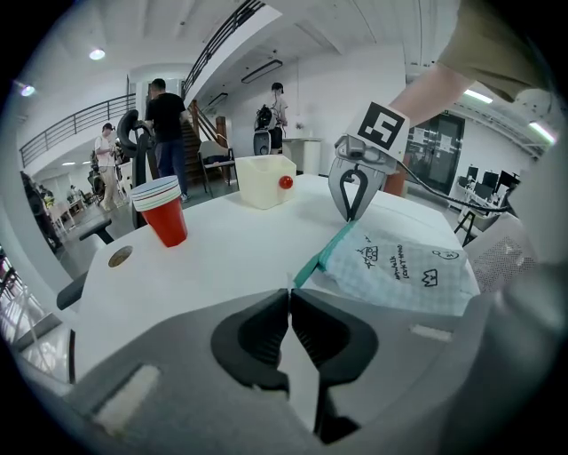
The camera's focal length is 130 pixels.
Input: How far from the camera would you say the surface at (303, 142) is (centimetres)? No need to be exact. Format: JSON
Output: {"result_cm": 226}
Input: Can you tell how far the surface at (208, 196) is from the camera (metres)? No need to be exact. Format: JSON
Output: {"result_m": 1.78}
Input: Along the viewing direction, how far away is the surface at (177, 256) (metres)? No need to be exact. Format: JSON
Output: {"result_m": 0.16}
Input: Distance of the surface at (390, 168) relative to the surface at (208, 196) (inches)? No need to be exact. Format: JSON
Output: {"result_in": 82}
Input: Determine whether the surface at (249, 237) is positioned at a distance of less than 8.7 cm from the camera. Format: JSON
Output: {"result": false}
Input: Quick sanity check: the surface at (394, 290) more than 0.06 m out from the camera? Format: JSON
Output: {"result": true}
